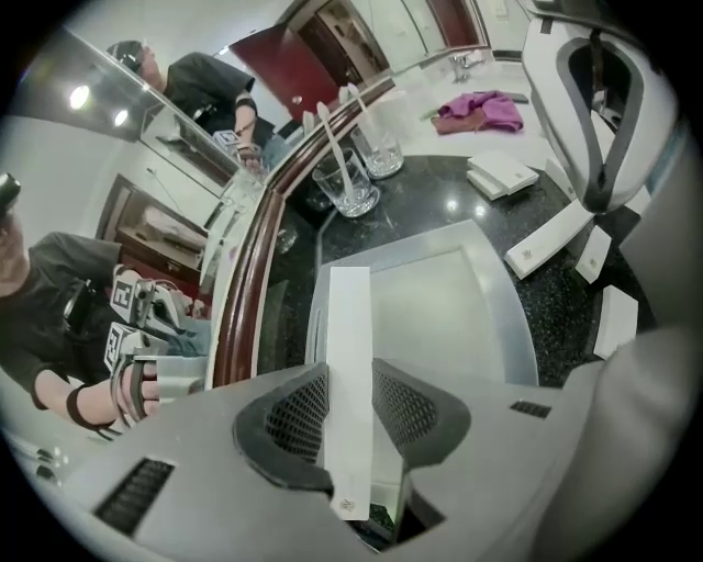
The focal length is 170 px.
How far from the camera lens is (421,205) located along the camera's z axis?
223 millimetres

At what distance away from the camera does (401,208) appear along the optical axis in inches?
9.48

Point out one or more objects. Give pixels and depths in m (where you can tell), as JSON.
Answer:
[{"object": "long white toiletry packet", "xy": [348, 329], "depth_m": 0.111}, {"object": "clear rectangular tray", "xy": [441, 313]}]

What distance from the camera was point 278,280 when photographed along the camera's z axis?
0.194 metres

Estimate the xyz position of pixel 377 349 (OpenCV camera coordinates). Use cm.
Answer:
(2.7, 6.4, 14.1)

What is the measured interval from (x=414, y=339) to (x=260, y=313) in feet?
0.475

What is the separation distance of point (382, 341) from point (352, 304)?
54mm

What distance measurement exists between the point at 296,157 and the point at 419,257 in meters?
0.240

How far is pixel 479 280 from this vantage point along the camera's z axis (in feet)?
0.393

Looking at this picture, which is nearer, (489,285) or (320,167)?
(489,285)

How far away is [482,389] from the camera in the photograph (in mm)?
87

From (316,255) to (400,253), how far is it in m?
0.160

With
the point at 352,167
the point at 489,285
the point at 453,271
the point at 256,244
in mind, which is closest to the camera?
the point at 489,285

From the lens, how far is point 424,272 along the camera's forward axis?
149mm

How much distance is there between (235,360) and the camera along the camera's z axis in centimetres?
11.5

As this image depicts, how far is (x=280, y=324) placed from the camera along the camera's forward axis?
17.7 centimetres

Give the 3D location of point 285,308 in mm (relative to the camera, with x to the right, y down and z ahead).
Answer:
(-74, 36, 191)

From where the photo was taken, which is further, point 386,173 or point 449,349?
point 386,173
